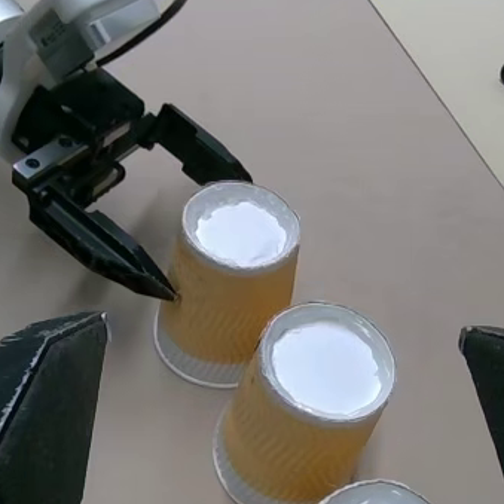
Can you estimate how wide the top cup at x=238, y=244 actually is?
2.3 inches
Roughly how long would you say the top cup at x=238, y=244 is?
4.1 inches
